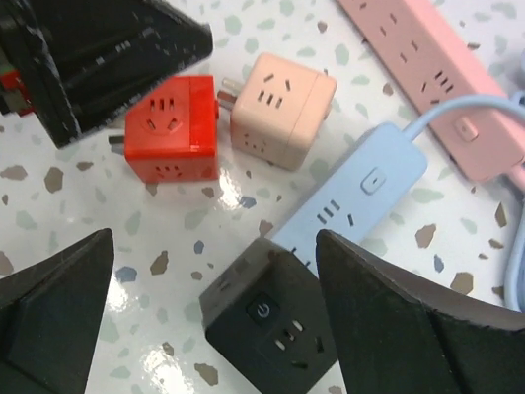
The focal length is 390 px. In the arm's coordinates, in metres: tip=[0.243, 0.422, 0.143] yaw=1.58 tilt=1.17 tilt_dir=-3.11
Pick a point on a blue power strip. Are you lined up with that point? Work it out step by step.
Blue power strip: at (352, 197)
Going straight down, the gripper lands at: (223, 272)
Error right in the picture ≈ 0.083 m
Error up in the picture ≈ 0.042 m
Picture right, in the arm's axes = (cos(yaw), sin(yaw)) = (cos(1.58), sin(1.58)) = (-0.009, 1.000)
Picture up, in the arm's axes = (-sin(yaw), cos(yaw)) = (-1.000, -0.009)
Move = error right × picture right + error up × picture up = 0.083 × (-0.009, 1.000) + 0.042 × (-1.000, -0.009) = (-0.043, 0.083) m
Target = tip + move = (0.243, 0.422) + (-0.043, 0.083) = (0.200, 0.505) m
Length of the move = √((-0.043)² + 0.083²) = 0.093 m
Lined up (within 0.02 m)? 0.093 ≥ 0.02, so no
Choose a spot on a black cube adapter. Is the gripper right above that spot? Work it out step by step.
Black cube adapter: at (288, 345)
Going straight down, the gripper lands at: (223, 272)
Error right in the picture ≈ 0.033 m
Error up in the picture ≈ -0.042 m
Picture right, in the arm's axes = (cos(yaw), sin(yaw)) = (cos(1.58), sin(1.58)) = (-0.009, 1.000)
Picture up, in the arm's axes = (-sin(yaw), cos(yaw)) = (-1.000, -0.009)
Move = error right × picture right + error up × picture up = 0.033 × (-0.009, 1.000) + (-0.042) × (-1.000, -0.009) = (0.042, 0.033) m
Target = tip + move = (0.243, 0.422) + (0.042, 0.033) = (0.285, 0.455) m
Length of the move = √(0.042² + 0.033²) = 0.053 m
Lined up (within 0.02 m)? 0.053 ≥ 0.02, so no
